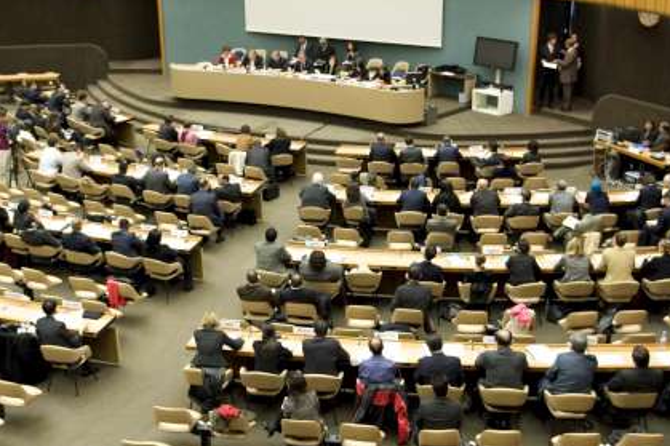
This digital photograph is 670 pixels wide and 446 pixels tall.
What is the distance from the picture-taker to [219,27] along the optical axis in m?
25.5

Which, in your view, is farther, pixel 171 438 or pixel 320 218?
pixel 320 218

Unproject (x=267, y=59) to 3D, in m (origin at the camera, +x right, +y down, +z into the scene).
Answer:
(-1.61, -3.89, 23.92)

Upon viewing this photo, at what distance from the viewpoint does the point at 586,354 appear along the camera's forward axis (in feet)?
34.6

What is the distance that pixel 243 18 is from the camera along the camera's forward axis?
2528cm

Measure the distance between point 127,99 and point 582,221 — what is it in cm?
1350

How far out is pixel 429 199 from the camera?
633 inches

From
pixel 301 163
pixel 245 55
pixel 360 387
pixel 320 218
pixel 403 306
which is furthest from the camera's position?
pixel 245 55

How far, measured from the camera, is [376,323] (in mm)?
12368

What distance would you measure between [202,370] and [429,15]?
14.1 m

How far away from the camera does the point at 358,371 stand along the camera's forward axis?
10.5 meters

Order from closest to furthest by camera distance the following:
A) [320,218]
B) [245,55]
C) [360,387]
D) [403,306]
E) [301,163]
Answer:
[360,387] → [403,306] → [320,218] → [301,163] → [245,55]

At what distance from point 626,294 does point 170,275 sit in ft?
20.2

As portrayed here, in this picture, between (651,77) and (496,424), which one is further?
(651,77)

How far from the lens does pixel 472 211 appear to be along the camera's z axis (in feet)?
52.1

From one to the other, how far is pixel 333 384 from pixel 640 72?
1298 cm

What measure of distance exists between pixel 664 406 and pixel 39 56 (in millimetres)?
20254

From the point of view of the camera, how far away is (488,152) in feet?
59.4

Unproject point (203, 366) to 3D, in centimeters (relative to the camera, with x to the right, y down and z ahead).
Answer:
(-146, 161, 1104)

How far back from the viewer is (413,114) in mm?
21056

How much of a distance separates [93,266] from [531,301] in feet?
21.9

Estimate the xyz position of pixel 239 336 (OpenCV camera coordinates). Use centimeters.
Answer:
(-110, 130, 1139)

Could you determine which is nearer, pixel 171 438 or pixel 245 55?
pixel 171 438
